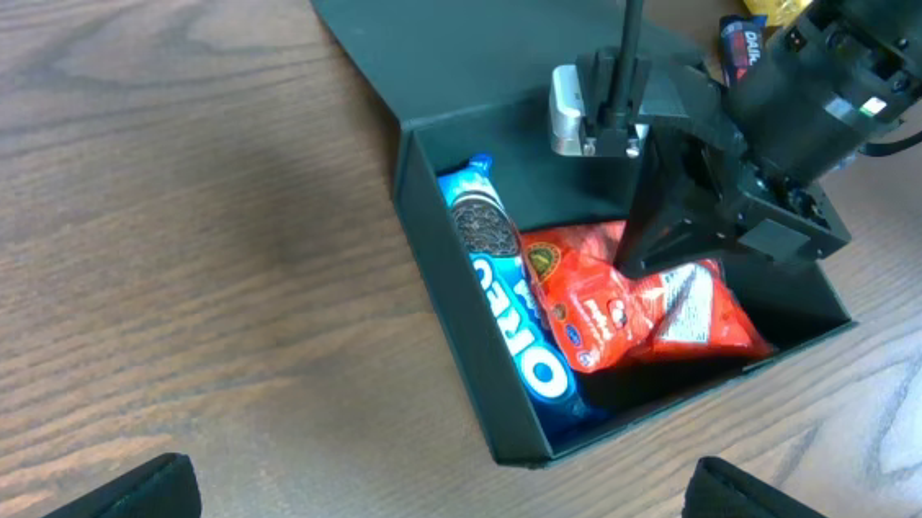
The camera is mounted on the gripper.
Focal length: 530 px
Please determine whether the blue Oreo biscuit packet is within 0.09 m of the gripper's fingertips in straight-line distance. Nope.
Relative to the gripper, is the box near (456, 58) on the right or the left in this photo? Right.
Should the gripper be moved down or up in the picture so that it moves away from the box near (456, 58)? Down.
